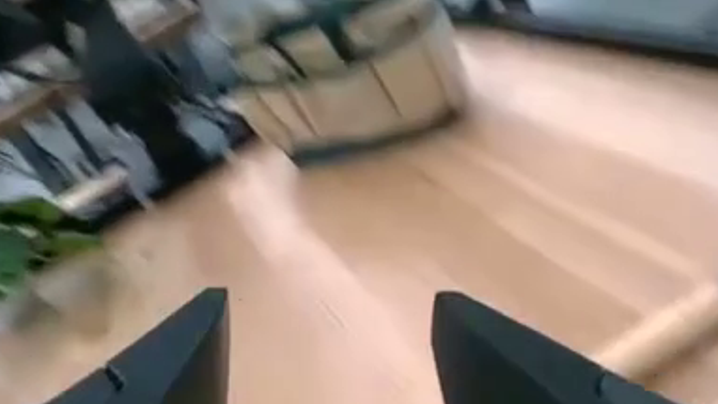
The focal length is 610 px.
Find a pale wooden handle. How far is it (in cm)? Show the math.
Location: (686, 322)
Opposite edges: (656, 314), (682, 353)
Span in the image = √((682 − 656)² + (353 − 314)²) = 47 px
True span ≈ 2.0 cm
Depth = focal length × true span ÷ span in the image = 610 × 2.0 ÷ 47 = 26.0 cm
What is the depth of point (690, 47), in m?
0.438
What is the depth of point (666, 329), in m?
0.276
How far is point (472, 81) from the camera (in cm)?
56.5
